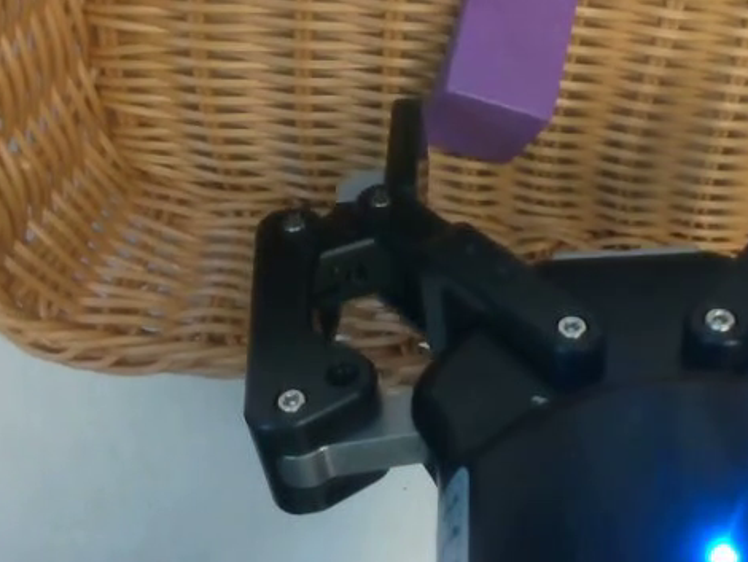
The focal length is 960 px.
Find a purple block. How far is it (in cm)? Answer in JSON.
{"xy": [498, 88], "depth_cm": 25.7}
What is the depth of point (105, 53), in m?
0.274
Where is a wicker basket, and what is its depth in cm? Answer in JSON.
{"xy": [183, 37], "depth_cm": 27.3}
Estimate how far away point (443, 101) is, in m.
0.260
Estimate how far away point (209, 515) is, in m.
0.390
